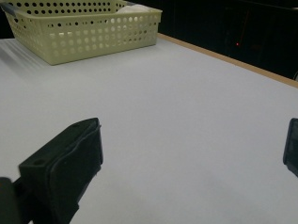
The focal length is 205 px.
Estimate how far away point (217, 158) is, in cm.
21.5
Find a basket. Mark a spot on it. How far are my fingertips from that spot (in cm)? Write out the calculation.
Where the fingertips would meet: pixel (190, 124), depth ~ 11.2 cm
Basket: pixel (81, 29), depth ~ 37.6 cm
Ahead = object depth - fingertip depth = 37.6 - 11.2 = 26.4 cm
Right of the fingertips ~ -18.1 cm
Down from the fingertips ~ -16.1 cm
Straight-line distance = sqrt(ahead**2 + right**2 + down**2) = sqrt(26.4**2 + (-18.1)**2 + (-16.1)**2) = 35.8 cm
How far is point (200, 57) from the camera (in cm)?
48.6
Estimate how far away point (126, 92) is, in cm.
31.3
